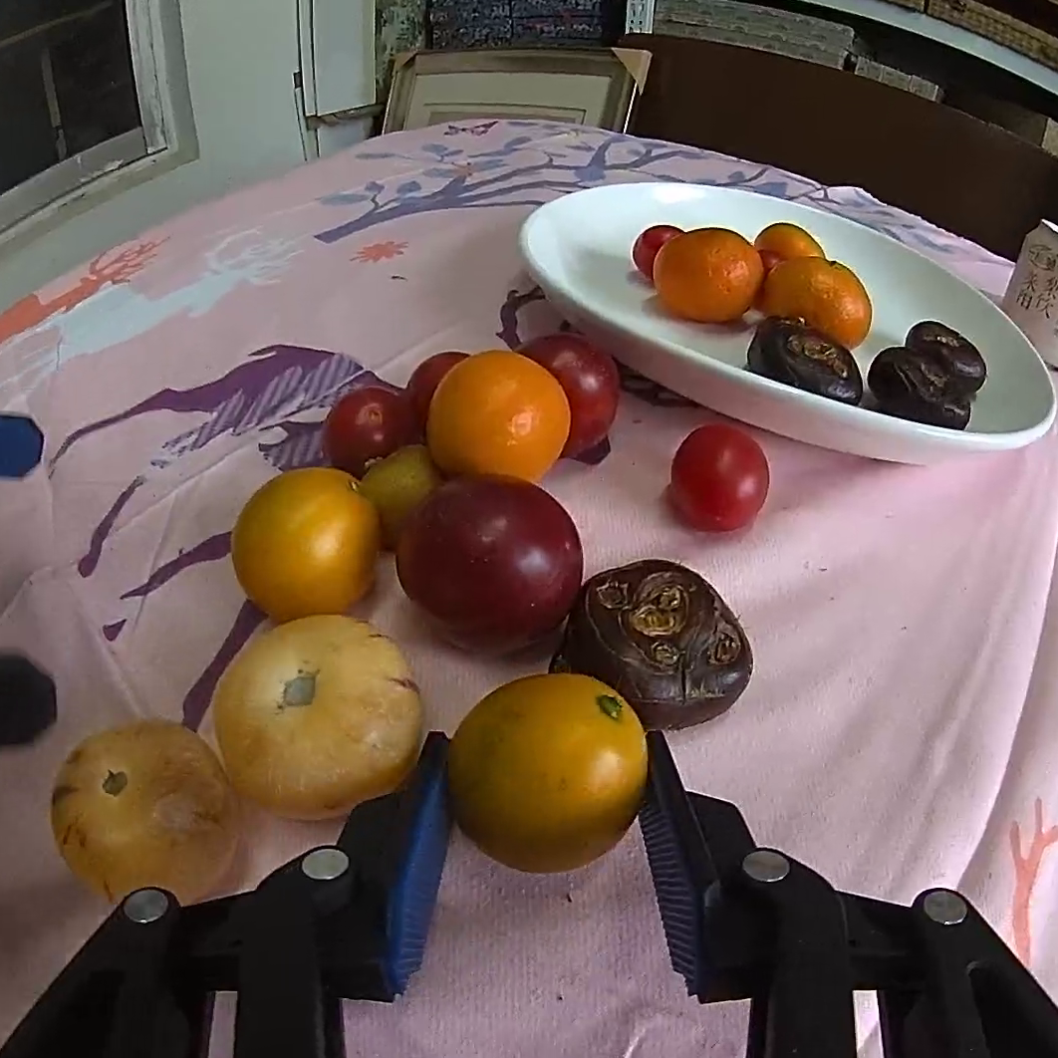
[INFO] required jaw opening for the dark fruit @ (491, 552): 37 mm
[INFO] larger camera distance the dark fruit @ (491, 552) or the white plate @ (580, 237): the white plate
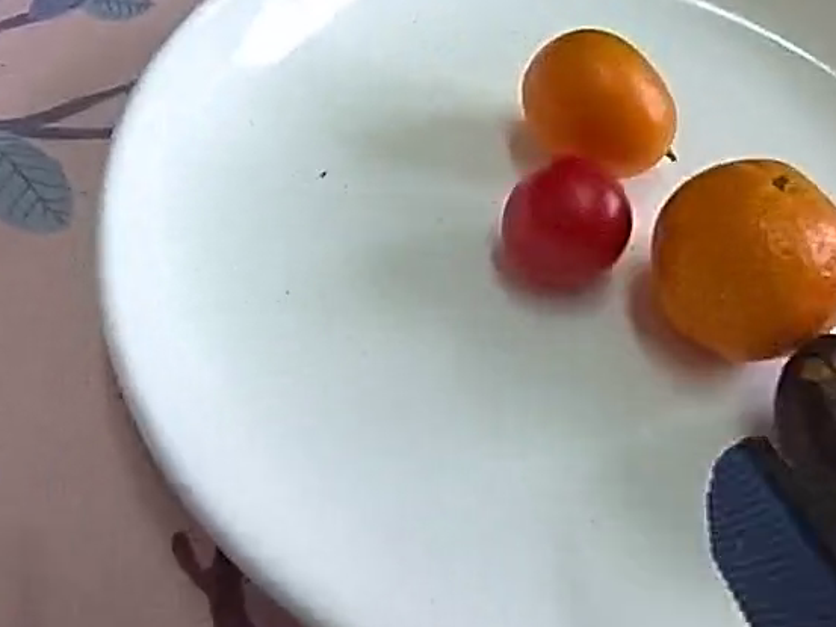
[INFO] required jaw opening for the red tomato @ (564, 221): 32 mm
